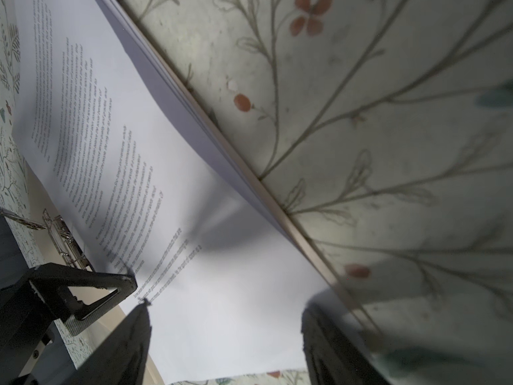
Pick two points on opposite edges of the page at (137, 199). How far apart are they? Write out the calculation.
Physical size: about 30.5 cm
Edges: (21, 57), (275, 369)
Apparent size = sqrt((275 - 21)^2 + (369 - 57)^2) = 402 px
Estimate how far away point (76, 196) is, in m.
0.21
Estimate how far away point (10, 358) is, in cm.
15.7
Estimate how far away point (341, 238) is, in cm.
7.9
